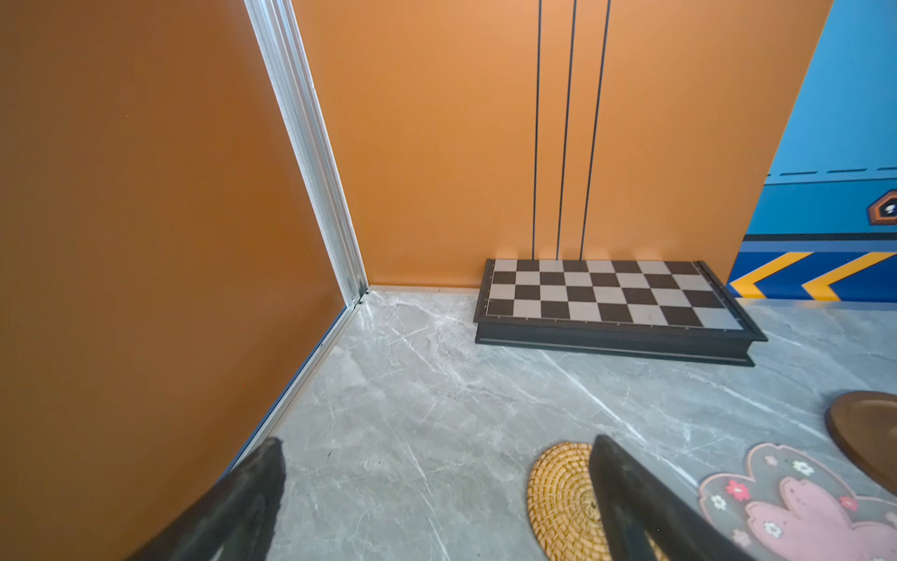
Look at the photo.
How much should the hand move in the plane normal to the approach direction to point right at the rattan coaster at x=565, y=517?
right: 0.108 m and down: 0.196 m

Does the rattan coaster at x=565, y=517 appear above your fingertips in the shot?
no

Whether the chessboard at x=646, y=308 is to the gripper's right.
yes

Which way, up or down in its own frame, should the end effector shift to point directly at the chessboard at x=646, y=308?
down

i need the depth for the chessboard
0.397 m

